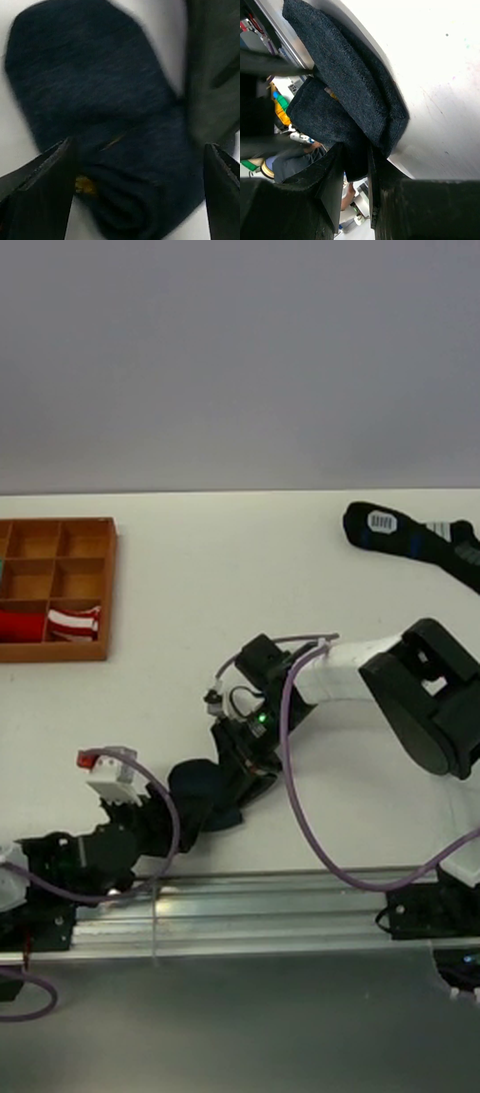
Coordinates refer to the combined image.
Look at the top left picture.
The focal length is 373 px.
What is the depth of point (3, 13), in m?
0.16
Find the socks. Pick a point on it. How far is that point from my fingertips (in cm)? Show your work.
Where the fingertips would meet: pixel (139, 149), depth ≈ 14.9 cm
Socks: pixel (108, 132), depth ≈ 16.5 cm
Ahead = object depth - fingertip depth = 16.5 - 14.9 = 1.6 cm
Right of the fingertips ≈ -1.4 cm
Down from the fingertips ≈ -0.6 cm
Straight-line distance = √(ahead² + right² + down²) = √(1.6² + (-1.4)² + (-0.6)²) = 2.2 cm
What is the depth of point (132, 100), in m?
0.18
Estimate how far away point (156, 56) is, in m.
0.19
